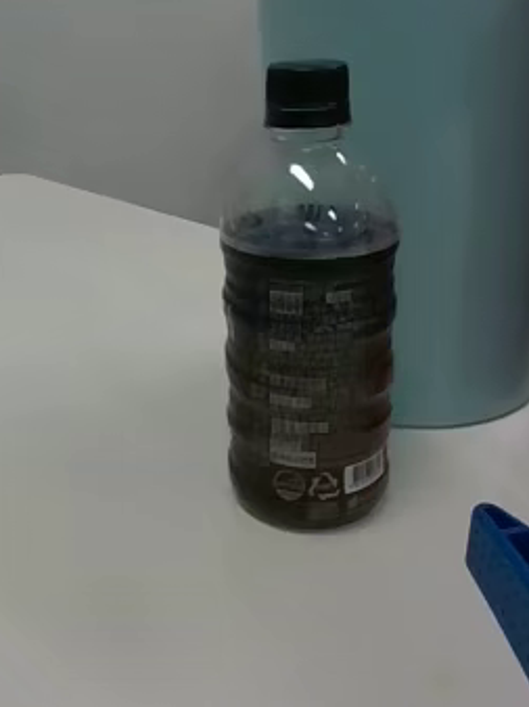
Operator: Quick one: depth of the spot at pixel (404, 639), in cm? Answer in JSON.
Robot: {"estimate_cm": 29.5}
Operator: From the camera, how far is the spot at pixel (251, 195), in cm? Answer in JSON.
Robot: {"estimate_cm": 30.0}
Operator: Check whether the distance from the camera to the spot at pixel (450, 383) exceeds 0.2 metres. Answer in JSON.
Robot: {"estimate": true}
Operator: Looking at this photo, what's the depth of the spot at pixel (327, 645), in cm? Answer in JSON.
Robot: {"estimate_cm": 29.2}
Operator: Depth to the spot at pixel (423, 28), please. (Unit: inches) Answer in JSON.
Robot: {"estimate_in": 13.2}
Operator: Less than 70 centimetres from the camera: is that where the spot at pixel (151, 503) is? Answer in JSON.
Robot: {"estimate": true}
